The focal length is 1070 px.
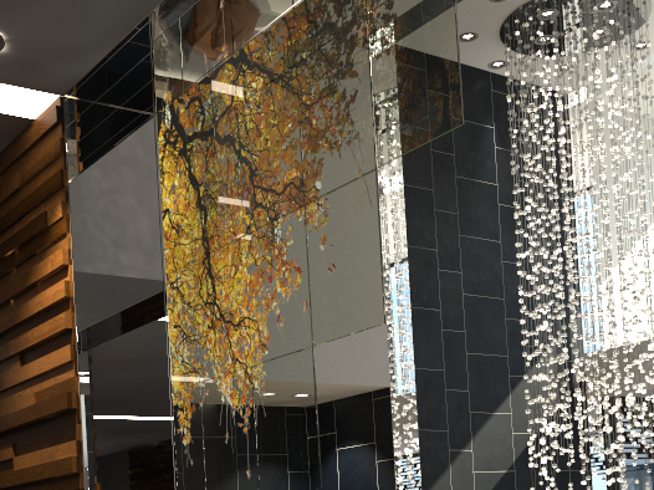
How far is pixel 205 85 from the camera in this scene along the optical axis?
519 centimetres

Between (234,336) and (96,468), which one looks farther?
(234,336)

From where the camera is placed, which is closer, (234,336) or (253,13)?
(253,13)

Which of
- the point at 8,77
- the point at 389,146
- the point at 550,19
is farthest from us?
the point at 550,19

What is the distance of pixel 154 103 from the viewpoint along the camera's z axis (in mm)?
3460

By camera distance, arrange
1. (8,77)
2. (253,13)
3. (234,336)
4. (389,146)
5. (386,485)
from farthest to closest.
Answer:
(386,485), (234,336), (389,146), (8,77), (253,13)

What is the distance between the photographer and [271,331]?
4550mm

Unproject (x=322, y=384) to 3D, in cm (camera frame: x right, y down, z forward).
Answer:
(-3, 117, 918)

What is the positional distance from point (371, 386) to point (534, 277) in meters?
1.67

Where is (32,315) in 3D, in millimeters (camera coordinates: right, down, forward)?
(-919, 215, 3391)

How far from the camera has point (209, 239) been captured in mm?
5038

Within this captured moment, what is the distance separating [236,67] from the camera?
16.3 ft

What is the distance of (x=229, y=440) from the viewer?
4.73 metres

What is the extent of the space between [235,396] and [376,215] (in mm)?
1150

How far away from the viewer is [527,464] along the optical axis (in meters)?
10.3

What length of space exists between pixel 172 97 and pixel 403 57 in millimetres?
990

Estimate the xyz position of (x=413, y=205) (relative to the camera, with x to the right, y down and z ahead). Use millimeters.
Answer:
(786, -327, 10223)

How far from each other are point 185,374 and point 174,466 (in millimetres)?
1872

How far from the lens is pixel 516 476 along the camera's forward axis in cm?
1021

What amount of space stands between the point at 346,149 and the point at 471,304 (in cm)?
631

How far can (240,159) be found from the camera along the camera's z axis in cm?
488

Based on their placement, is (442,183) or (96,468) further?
(442,183)

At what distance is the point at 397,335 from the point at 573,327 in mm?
1540
